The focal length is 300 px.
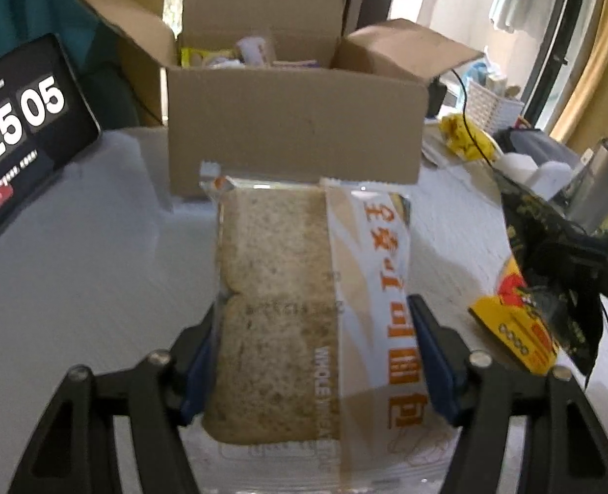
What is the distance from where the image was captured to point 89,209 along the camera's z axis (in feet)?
0.78

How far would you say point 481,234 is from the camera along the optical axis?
307 mm

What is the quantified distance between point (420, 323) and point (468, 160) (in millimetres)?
357

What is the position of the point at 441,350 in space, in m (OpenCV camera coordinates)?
(0.039, 0.031, 0.077)

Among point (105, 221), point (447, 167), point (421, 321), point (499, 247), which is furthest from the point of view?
point (447, 167)

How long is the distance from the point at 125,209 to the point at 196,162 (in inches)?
3.65

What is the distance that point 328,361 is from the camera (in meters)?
0.08

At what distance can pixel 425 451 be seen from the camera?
0.244 feet

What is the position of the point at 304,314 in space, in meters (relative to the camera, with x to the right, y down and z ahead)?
(0.000, 0.020, 0.087)

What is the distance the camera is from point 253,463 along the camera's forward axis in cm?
7.1

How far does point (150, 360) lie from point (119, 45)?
41.1cm

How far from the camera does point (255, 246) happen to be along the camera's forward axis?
0.10 metres

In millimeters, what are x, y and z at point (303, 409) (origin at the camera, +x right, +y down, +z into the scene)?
(-1, 47, 77)

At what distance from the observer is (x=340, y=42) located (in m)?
0.39

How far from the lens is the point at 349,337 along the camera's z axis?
0.280ft

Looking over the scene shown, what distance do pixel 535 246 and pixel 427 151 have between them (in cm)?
31.0

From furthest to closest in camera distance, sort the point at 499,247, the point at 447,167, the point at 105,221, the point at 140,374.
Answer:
the point at 447,167
the point at 499,247
the point at 105,221
the point at 140,374

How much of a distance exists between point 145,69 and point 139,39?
200 mm

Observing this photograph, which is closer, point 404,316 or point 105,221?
point 404,316

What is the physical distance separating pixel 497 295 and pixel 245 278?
0.26 meters

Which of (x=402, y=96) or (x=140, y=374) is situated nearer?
(x=140, y=374)

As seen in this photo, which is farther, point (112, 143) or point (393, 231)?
point (112, 143)

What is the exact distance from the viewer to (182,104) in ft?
0.65
